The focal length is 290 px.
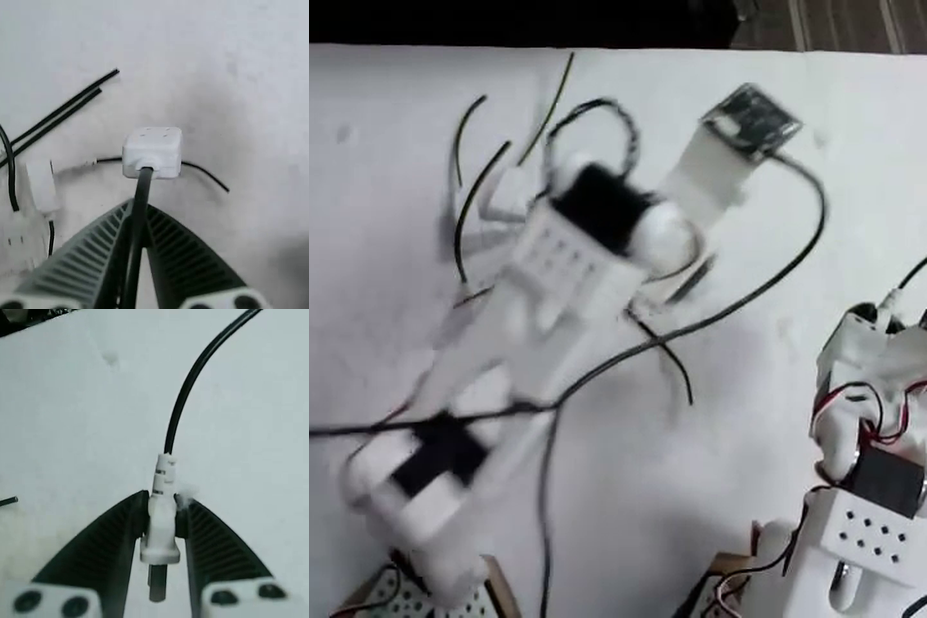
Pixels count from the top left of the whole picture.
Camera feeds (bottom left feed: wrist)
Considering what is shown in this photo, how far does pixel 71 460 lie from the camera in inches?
11.30

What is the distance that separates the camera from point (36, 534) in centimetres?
25.4

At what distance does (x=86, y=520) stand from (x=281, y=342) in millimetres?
288

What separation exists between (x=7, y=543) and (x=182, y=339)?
0.287 meters

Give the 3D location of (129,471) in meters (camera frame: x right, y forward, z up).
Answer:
(-0.023, 0.271, -0.008)

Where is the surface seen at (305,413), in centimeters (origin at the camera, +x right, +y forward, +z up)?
(14.6, 27.5, 4.9)

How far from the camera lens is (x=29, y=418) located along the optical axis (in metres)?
0.322

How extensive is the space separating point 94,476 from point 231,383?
0.173 meters

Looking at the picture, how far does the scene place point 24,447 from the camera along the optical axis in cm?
30.3

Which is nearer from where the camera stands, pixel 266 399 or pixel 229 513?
pixel 229 513

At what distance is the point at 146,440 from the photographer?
28.6 centimetres

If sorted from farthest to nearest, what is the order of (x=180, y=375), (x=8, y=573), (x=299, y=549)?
(x=180, y=375) → (x=8, y=573) → (x=299, y=549)

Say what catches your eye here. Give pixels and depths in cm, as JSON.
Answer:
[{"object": "white plug", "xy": [164, 477], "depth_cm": 13.3}]

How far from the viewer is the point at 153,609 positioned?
0.689 ft

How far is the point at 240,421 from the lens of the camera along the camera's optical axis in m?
0.281

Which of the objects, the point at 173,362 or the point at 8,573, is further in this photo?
the point at 173,362

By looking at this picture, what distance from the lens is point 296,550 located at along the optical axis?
0.214 meters

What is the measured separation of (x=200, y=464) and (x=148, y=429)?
0.066m
